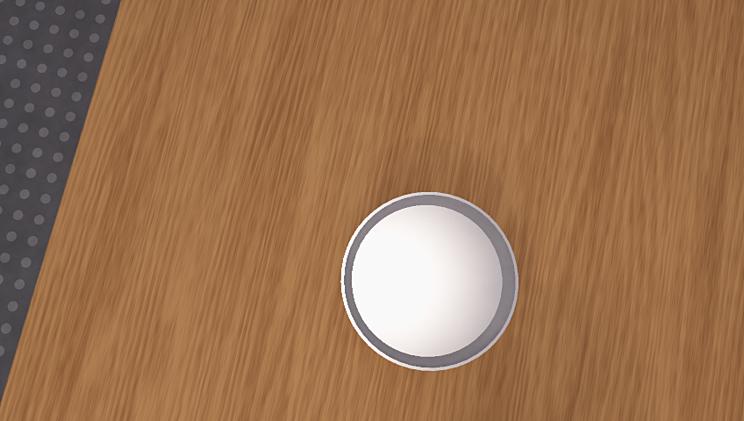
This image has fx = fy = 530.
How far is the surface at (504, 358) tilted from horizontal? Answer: ~0°.
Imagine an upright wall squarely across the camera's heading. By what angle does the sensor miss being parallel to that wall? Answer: ~82°.
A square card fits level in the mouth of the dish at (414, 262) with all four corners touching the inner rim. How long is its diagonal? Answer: ~11 centimeters.
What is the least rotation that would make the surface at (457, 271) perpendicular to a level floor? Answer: ~90°.
